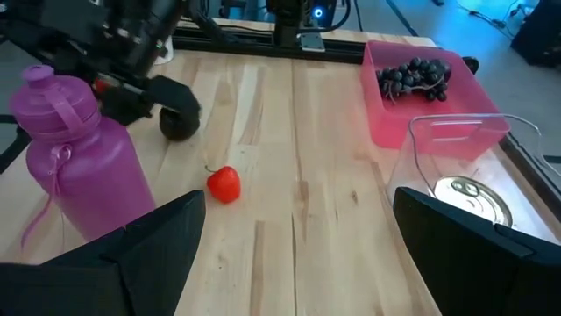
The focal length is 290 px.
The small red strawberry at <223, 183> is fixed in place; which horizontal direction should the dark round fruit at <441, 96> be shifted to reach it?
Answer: left
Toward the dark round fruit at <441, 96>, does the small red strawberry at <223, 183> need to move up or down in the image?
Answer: up
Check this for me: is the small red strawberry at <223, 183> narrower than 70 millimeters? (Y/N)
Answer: Y
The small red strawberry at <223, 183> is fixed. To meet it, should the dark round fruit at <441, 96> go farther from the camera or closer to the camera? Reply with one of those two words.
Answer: closer
